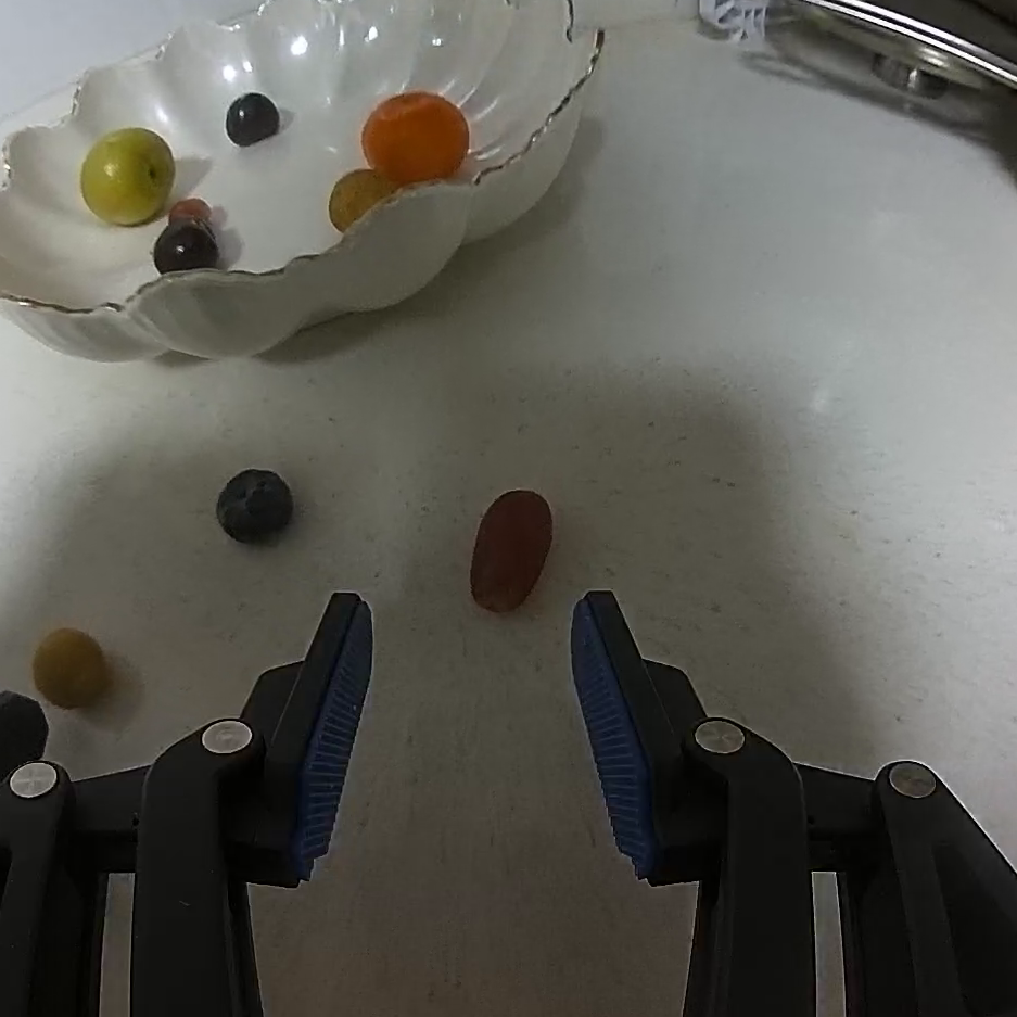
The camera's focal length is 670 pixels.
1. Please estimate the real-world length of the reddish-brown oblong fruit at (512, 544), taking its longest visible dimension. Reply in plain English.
3.1 cm end to end.
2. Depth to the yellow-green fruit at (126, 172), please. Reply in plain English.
Estimated at 26.3 cm.
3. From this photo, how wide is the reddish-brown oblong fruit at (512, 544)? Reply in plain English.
Somewhere near 1.8 cm.
